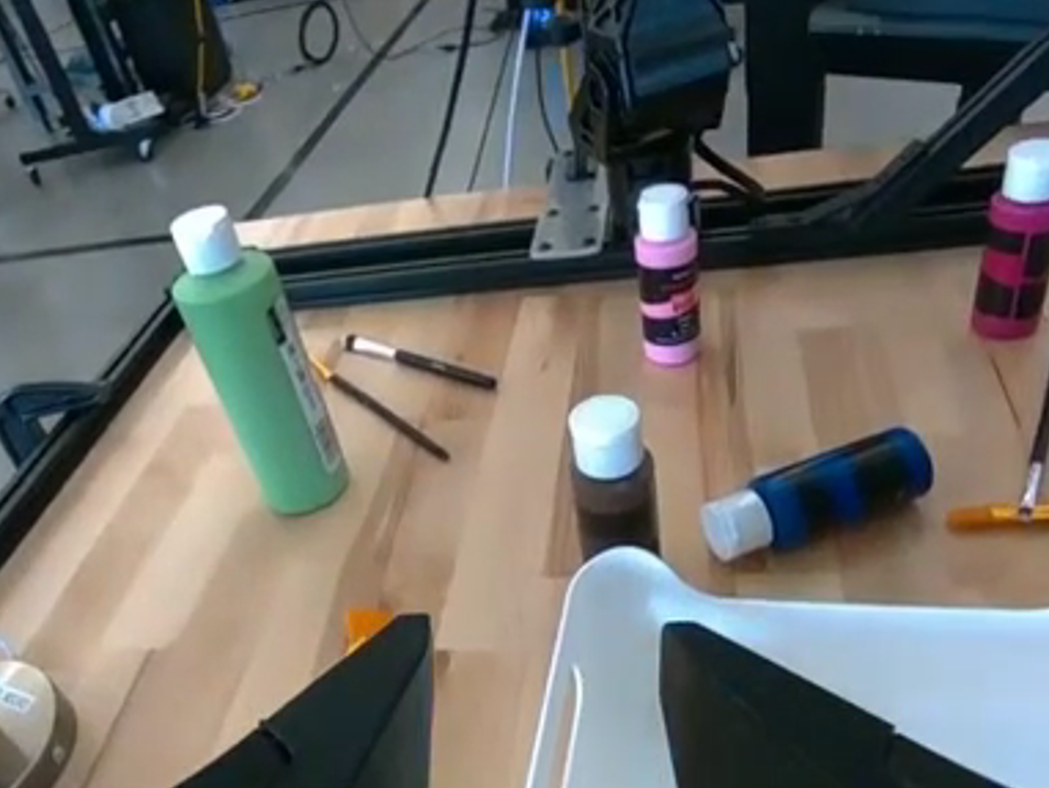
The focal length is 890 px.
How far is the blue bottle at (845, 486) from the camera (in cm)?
38.5
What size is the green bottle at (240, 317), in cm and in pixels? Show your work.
Actual size ≈ 16.2 cm
Opposite edges: (192, 210), (323, 503)
Size in the image = √((323 − 192)² + (503 − 210)²) = 321 px
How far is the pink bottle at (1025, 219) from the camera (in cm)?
44.1
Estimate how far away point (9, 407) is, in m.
0.588
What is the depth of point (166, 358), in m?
0.660
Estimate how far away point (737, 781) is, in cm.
8.3
